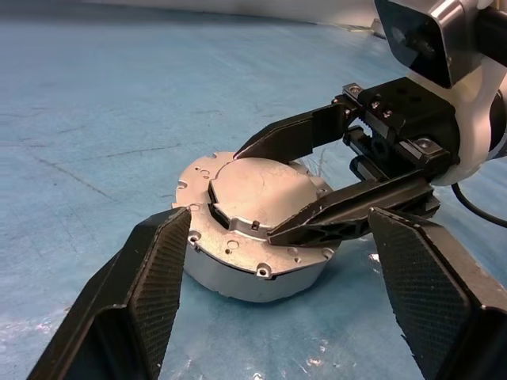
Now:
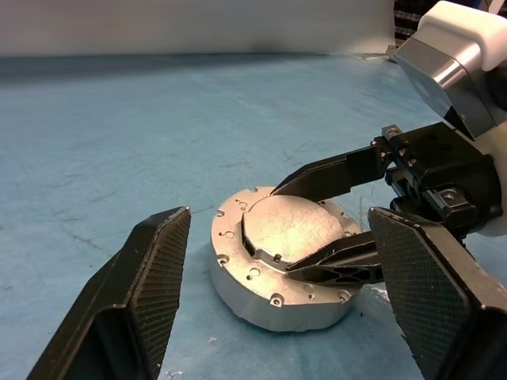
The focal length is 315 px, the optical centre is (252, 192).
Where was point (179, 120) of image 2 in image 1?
[154, 69]
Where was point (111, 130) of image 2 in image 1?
[83, 72]
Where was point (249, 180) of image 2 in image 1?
[218, 126]
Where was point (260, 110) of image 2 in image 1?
[237, 67]
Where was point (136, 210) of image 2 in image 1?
[103, 143]
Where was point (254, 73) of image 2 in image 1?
[236, 33]
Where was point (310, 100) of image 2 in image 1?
[288, 63]
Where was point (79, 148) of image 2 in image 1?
[49, 85]
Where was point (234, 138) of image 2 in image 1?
[207, 89]
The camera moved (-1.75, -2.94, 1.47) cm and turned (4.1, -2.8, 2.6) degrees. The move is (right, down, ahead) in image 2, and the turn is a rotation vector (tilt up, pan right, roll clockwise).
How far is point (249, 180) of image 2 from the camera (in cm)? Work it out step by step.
In image 1: (218, 126)
Lens distortion: small
Without the rotation = (218, 126) rotated by (-4.1, 2.8, -2.6) degrees = (231, 151)
Parallax in y = 151 − 180 = -29 px
Pixels from centre = 151 − 192 = -41 px
Depth = (focal length × move down − pixels from centre × move ahead) ÷ parallax = (315 × (-2.94) − (-41) × 1.47) ÷ (-29) = (-926.1 − (-60.27)) ÷ (-29) = -865.83 ÷ (-29) = 29.9 cm
